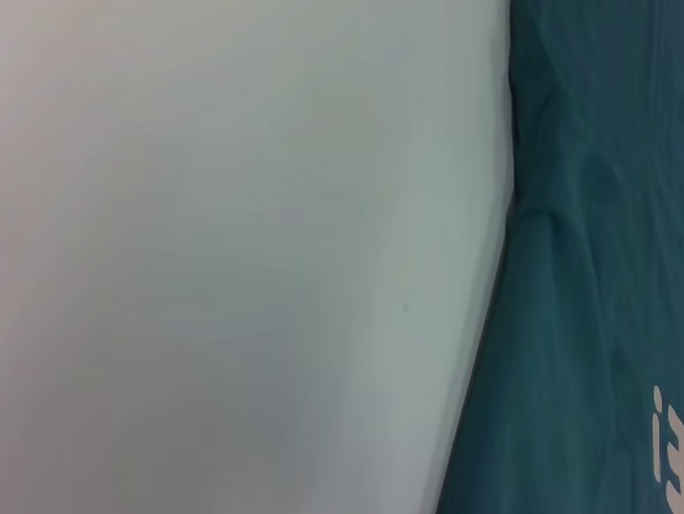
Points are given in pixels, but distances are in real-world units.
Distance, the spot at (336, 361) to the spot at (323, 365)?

6 millimetres

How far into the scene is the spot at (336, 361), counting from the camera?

190 millimetres

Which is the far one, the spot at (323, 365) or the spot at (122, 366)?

the spot at (323, 365)

